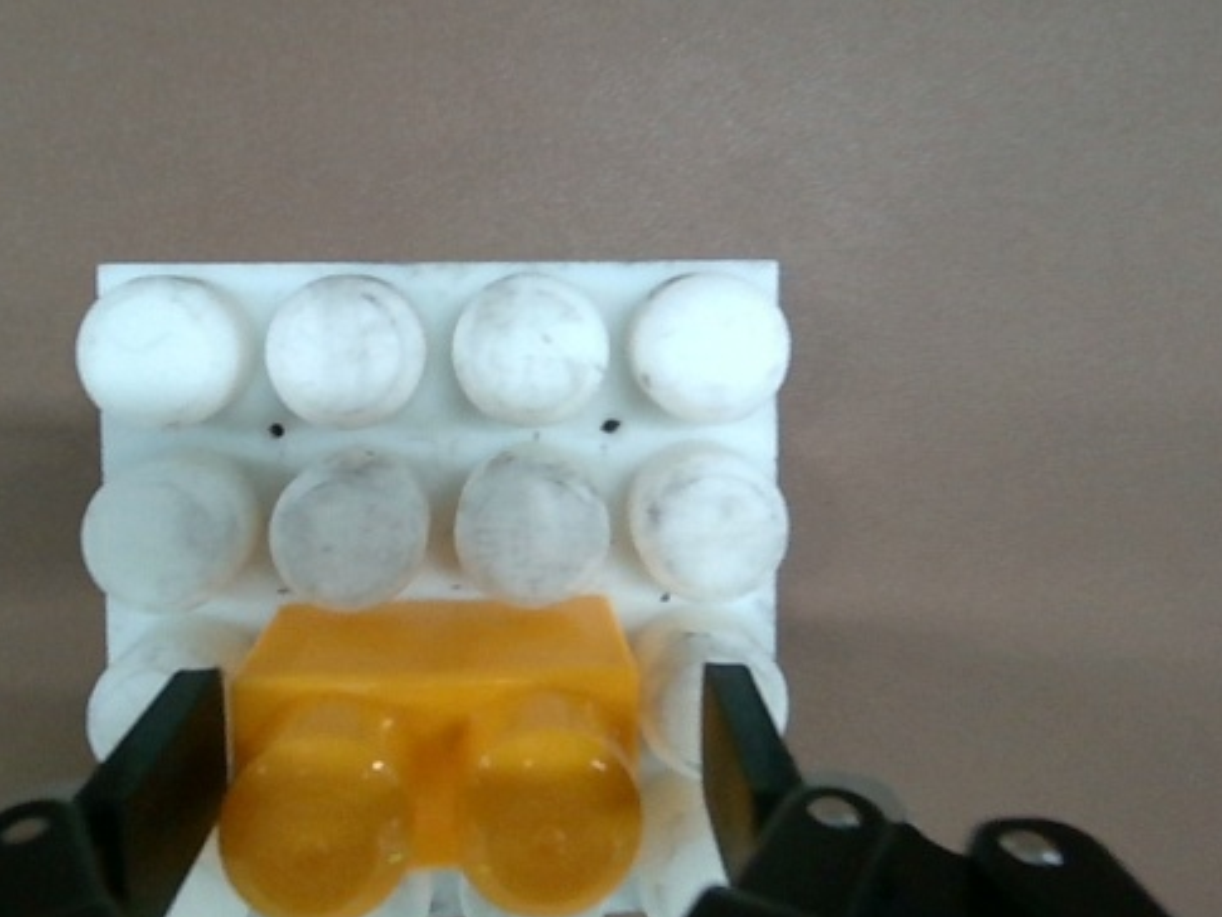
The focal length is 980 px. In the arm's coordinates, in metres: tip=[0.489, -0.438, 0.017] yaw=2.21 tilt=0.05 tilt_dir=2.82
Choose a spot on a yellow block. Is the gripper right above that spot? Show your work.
Yellow block: pixel (427, 762)
Spot straight below the gripper: (465, 700)
Offset right in the image ≈ -0.005 m
Offset up in the image ≈ 0.001 m
Image right, in the arm's axes = (cos(yaw), sin(yaw)) = (cos(2.21), sin(2.21)) = (-0.597, 0.803)
Image up, in the arm's axes = (-sin(yaw), cos(yaw)) = (-0.803, -0.597)
Move = offset right × image right + offset up × image up = -0.005 × (-0.597, 0.803) + 0.001 × (-0.803, -0.597) = (0.002, -0.005) m
Goal = tip + move = (0.489, -0.438) + (0.002, -0.005) = (0.491, -0.443) m
Distance to move = √(0.002² + (-0.005)²) = 0.005 m
Lined up (within 0.02 m)? 0.005 < 0.02, so yes
